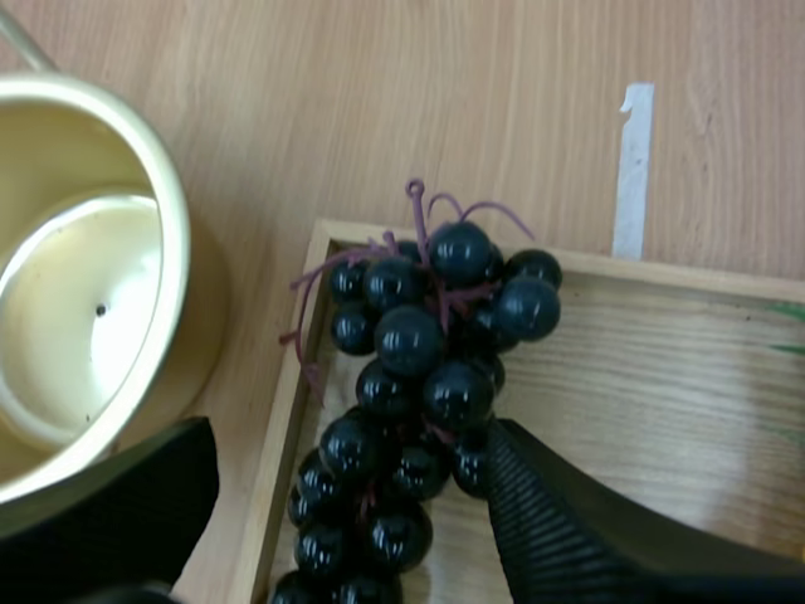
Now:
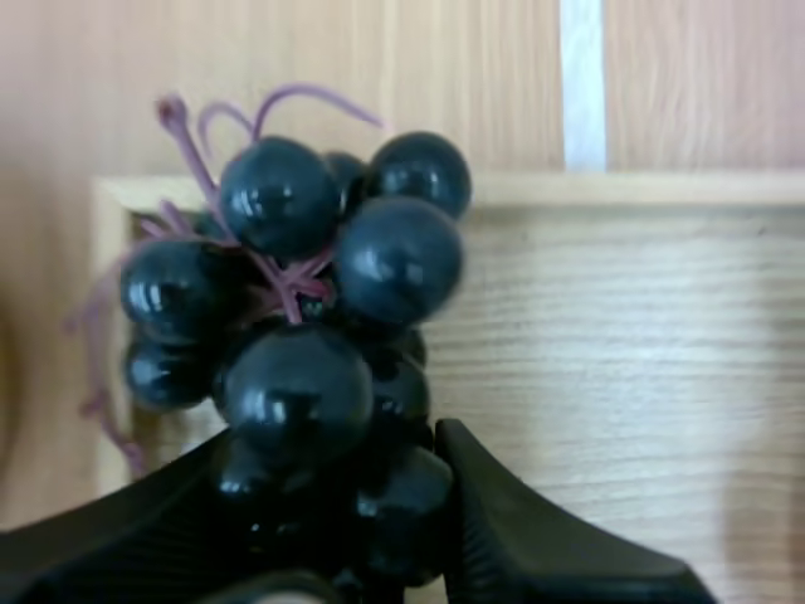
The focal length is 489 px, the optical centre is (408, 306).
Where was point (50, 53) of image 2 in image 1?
[293, 145]
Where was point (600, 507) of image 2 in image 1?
hidden
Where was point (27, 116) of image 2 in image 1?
[270, 178]
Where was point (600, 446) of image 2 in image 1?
[612, 449]
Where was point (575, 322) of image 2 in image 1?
[604, 359]
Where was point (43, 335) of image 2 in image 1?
[248, 310]
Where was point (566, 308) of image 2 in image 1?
[599, 348]
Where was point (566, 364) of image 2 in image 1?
[594, 387]
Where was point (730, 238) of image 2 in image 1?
[724, 319]
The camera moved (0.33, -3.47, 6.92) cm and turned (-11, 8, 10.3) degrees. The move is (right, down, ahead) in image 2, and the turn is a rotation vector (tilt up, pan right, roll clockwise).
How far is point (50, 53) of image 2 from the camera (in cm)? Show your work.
Same point in image 1: (293, 145)
Lens distortion: small
With the camera's turn undone = (293, 145) rotated by (11, -8, -10.3) degrees = (164, 55)
Shift in x = 164 − 50 = 114 px
Pixels from centre = 164 − 408 = -244 px
Depth = (focal length × move right − pixels from centre × move ahead) ÷ shift = (489 × 0.33 − (-244) × 6.92) ÷ 114 = (161.37 − (-1688.48)) ÷ 114 = 1849.85 ÷ 114 = 16.2 cm
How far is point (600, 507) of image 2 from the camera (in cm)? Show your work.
Same point in image 1: hidden, so can't triangulate
Depth by eye ≈ 13.9 cm
